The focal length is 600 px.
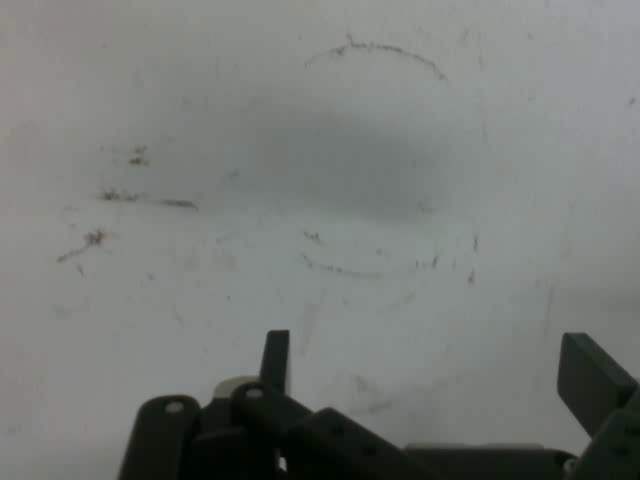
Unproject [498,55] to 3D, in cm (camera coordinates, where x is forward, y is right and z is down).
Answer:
(26.6, 7.8, -8.0)

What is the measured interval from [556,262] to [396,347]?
8.3 centimetres

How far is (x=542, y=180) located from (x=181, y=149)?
0.538ft

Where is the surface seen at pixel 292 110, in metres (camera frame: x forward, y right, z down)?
(0.274, -0.013, -0.058)

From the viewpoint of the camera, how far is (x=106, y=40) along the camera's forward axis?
0.274m

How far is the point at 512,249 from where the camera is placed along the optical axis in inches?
10.90

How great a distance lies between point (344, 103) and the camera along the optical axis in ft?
0.894

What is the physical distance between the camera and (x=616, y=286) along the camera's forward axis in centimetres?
27.7

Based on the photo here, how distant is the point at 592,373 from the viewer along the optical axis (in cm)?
14.9

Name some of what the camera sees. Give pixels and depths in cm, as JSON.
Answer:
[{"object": "scuffed white table", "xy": [330, 160], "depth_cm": 27.6}]

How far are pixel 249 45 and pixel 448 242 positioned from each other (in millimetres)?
126

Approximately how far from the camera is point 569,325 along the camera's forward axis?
28.0cm

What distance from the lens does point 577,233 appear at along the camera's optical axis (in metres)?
0.275

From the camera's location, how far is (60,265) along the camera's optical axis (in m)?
0.289

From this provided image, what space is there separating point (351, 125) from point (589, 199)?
0.111 m
